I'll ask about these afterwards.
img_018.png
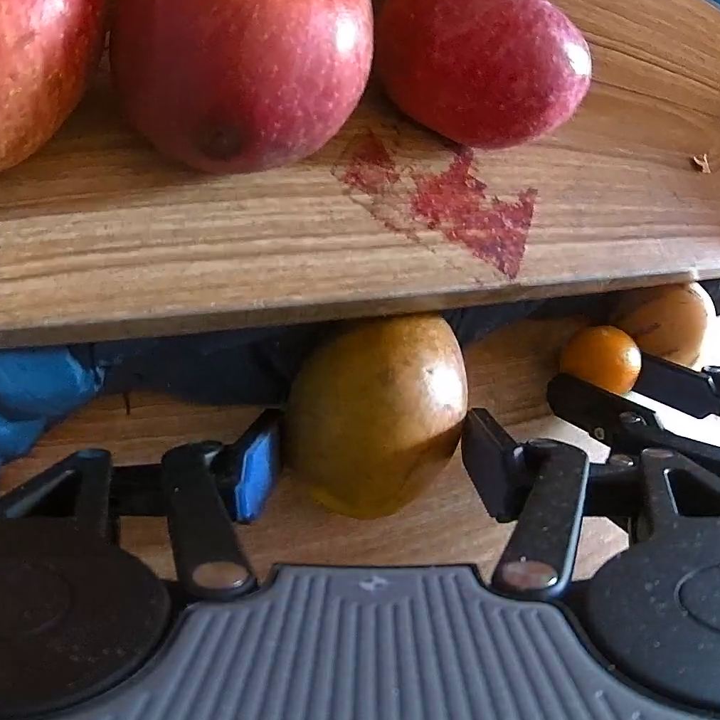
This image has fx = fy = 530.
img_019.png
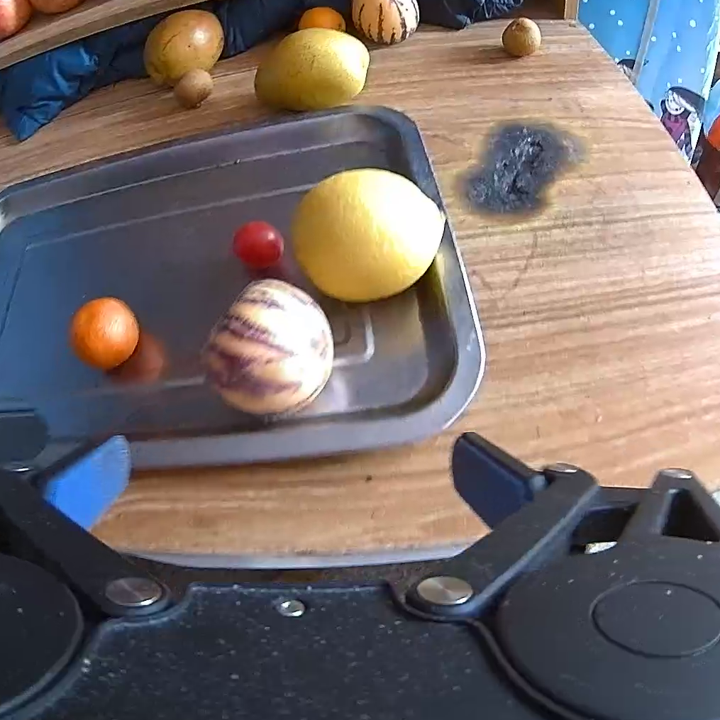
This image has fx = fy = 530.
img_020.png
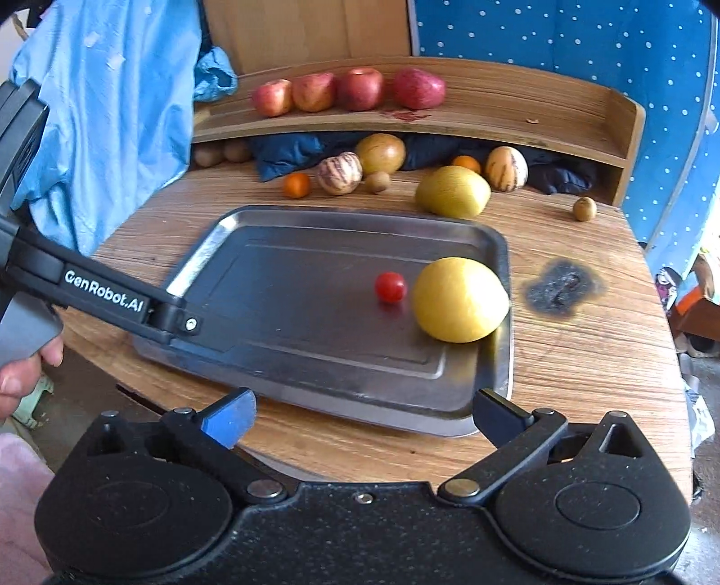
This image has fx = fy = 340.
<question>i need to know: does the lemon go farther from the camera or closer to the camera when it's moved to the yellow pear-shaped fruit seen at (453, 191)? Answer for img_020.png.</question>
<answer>farther</answer>
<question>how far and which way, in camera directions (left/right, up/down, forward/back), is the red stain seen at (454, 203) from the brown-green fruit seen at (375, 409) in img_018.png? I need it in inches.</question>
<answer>0.9in right, then 2.2in up, then 0.9in forward</answer>
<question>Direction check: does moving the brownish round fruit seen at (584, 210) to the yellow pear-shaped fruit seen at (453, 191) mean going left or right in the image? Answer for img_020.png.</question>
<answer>left</answer>
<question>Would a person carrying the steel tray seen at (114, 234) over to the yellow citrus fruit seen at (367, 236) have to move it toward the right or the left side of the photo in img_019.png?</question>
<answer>right</answer>
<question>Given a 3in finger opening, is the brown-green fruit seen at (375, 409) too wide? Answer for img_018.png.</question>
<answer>no</answer>
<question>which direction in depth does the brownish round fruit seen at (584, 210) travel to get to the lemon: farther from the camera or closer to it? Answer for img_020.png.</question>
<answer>closer</answer>
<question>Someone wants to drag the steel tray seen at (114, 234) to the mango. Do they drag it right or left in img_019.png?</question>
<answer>right</answer>
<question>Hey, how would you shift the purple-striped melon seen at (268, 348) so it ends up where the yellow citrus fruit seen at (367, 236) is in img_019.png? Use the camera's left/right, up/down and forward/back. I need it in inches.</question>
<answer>1.5in right, then 1.6in up, then 0.6in forward</answer>
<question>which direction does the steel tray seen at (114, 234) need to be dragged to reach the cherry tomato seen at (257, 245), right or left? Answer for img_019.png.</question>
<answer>right</answer>
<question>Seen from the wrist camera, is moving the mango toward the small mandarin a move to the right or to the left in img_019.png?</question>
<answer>left</answer>
